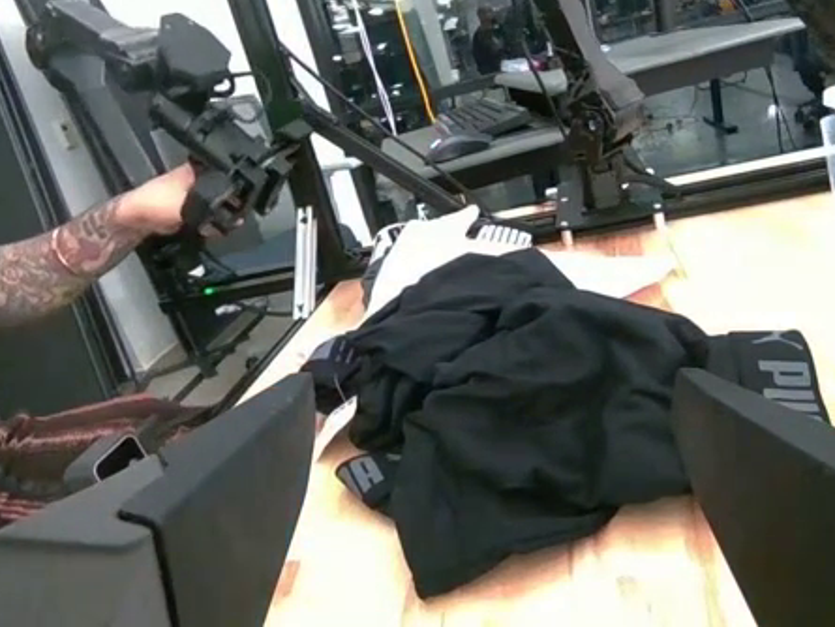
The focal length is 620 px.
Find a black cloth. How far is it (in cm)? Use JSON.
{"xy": [520, 367], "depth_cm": 35.0}
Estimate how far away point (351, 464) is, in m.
0.394
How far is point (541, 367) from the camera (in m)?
0.350
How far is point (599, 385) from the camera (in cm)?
35.0
